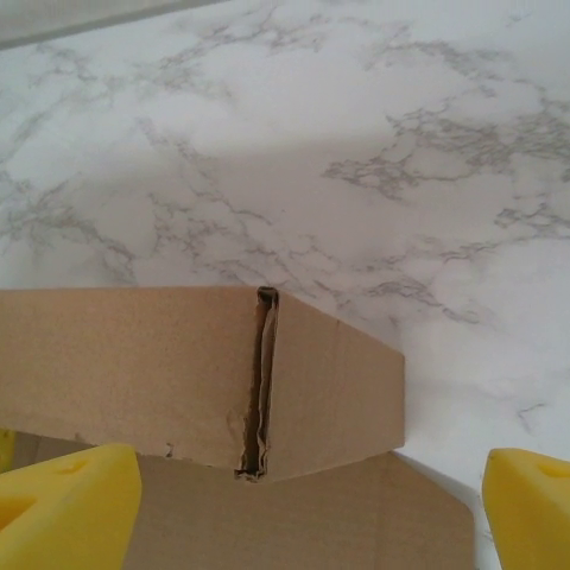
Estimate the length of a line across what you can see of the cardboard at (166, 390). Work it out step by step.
Actual size ≈ 4.7 cm
Edge pixels: (166, 287), (166, 456)
Size in the image = 456 - 287 = 169 px
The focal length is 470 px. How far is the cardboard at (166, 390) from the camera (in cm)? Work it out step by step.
Distance = focal length × actual size / size in the image = 470 × 4.7 / 169 = 13.1 cm
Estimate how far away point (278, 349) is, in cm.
12.0
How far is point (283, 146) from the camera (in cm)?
33.8
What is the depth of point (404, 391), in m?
0.26
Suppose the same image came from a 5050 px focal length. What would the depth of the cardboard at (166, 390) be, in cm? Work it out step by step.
Distance = focal length × actual size / size in the image = 5050 × 4.7 / 169 = 140.4 cm
